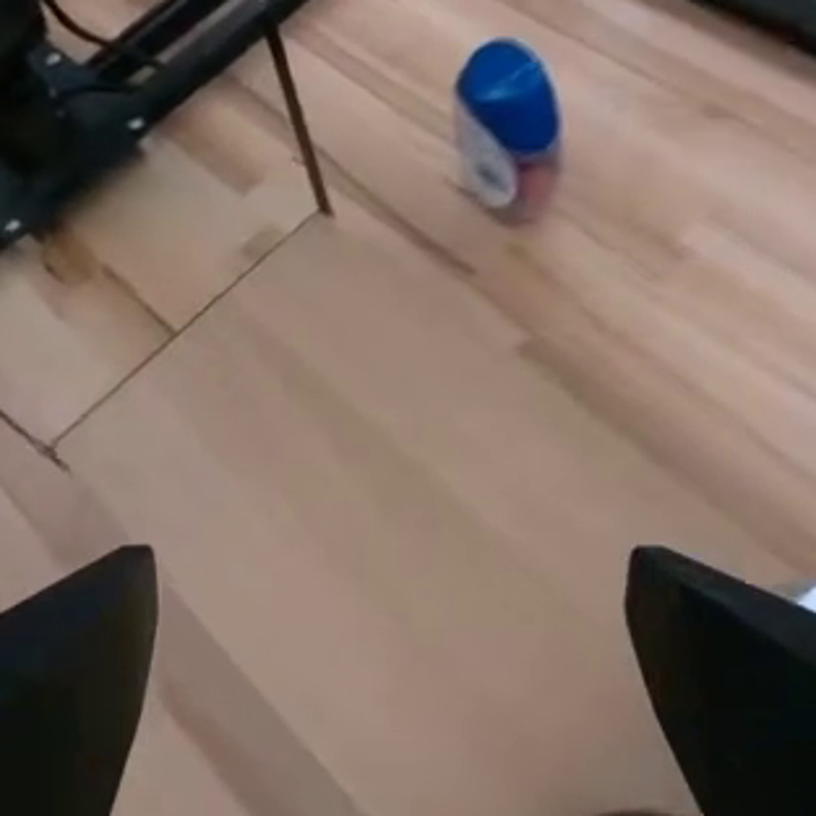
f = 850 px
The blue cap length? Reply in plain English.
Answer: About 6.2 cm, I think.
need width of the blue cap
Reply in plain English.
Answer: Just about 4.0 cm.
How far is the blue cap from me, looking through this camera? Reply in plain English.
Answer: Depth: 42.6 cm.
